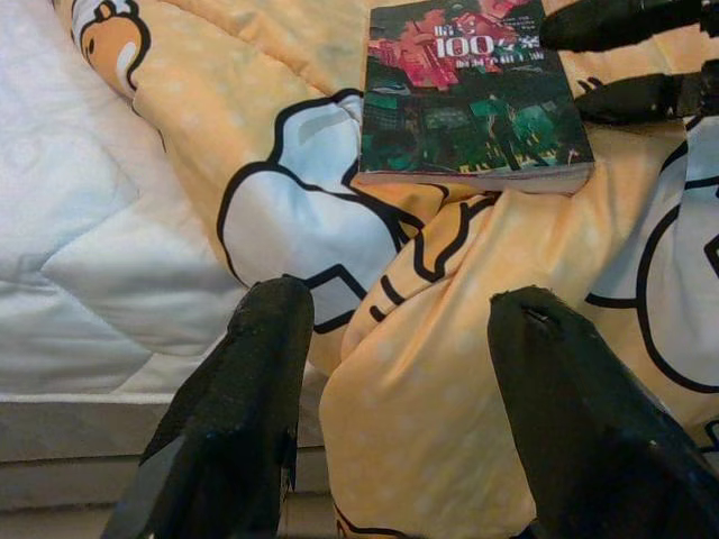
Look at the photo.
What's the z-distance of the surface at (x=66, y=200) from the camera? 29.1 centimeters.
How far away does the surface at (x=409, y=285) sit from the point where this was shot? 24.3 centimeters.
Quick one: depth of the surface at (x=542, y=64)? 30.9 centimeters.
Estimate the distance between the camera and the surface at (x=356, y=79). 30.8 centimeters.
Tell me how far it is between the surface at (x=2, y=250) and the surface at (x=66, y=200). 4.8 centimeters.
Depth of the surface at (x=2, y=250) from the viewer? 28.2 centimeters.
